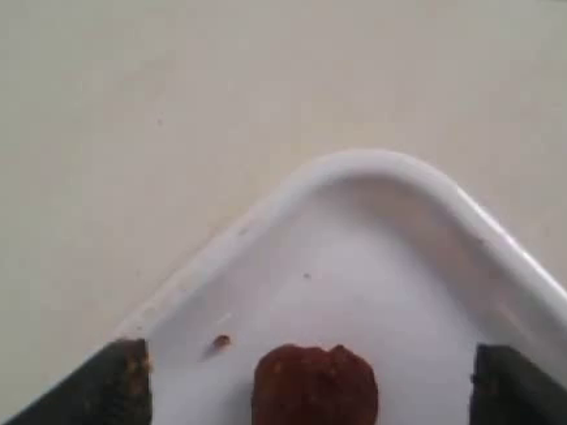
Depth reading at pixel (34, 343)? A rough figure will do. 176 millimetres
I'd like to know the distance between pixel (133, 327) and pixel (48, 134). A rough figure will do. 63 millimetres
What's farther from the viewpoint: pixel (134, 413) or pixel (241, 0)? pixel (241, 0)
